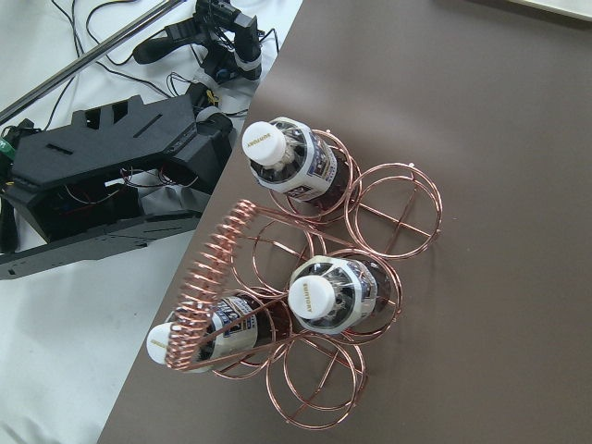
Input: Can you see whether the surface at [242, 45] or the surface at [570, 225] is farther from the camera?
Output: the surface at [242, 45]
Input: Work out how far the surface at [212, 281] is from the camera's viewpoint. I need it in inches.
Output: approximately 10.7 inches
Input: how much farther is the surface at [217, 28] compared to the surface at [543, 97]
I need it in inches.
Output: approximately 5.2 inches
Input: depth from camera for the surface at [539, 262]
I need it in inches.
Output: approximately 18.0 inches
